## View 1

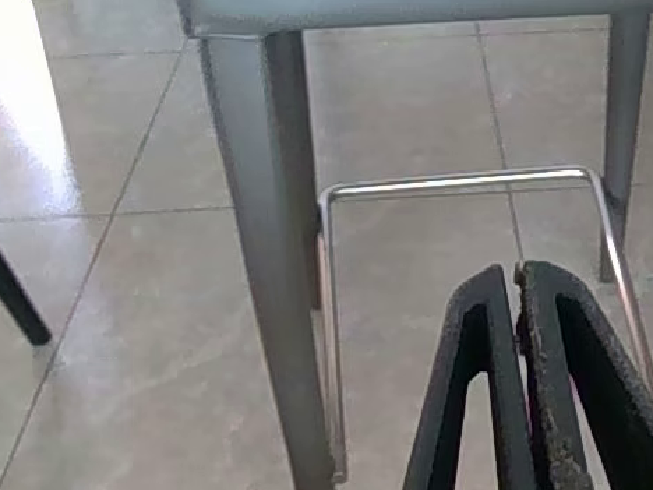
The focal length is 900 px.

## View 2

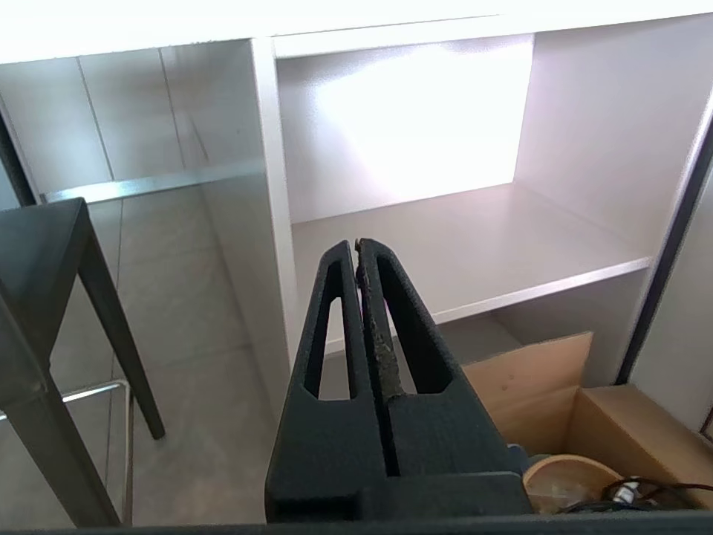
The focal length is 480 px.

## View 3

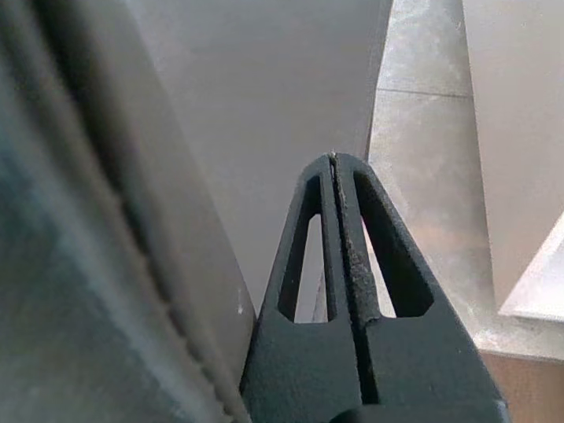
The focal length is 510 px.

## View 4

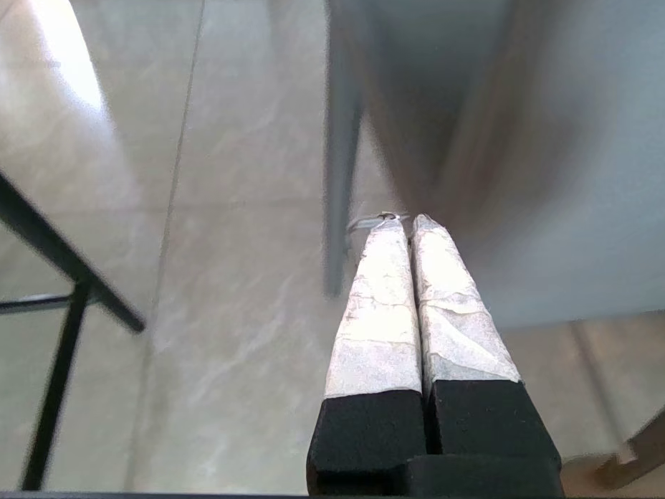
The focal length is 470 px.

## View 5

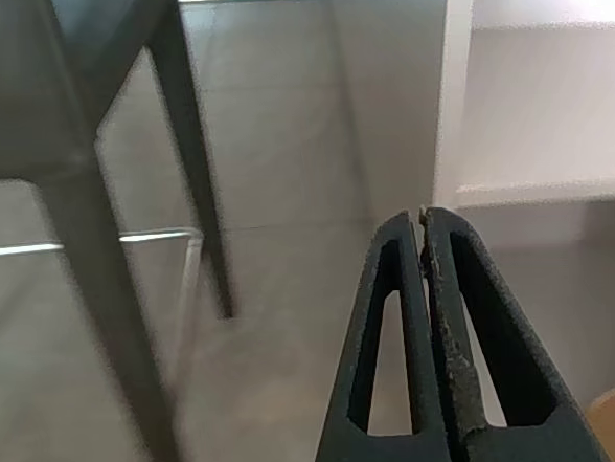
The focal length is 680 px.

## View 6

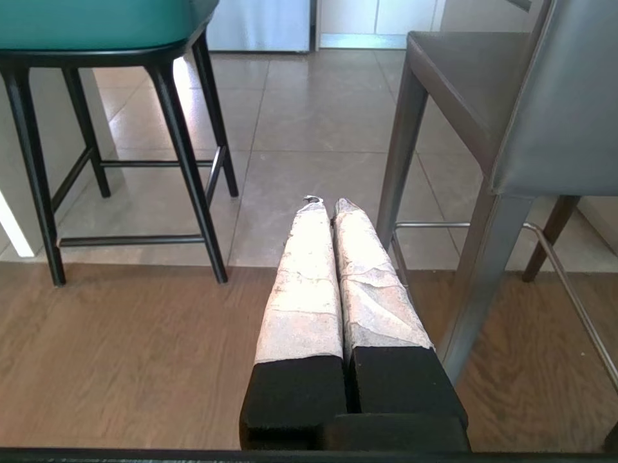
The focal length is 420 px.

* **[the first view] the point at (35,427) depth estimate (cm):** 107.9
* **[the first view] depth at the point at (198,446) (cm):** 101.7
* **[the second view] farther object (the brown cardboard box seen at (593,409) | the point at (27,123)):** point at (27,123)
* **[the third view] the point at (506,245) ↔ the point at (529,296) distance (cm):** 9.4
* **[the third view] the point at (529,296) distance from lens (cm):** 71.4
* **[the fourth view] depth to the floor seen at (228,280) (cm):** 92.0
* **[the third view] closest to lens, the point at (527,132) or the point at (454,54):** point at (527,132)
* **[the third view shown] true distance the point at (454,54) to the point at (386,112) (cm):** 27.2
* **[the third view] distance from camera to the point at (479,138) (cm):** 101.4
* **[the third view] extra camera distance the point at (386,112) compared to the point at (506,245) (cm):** 31.8
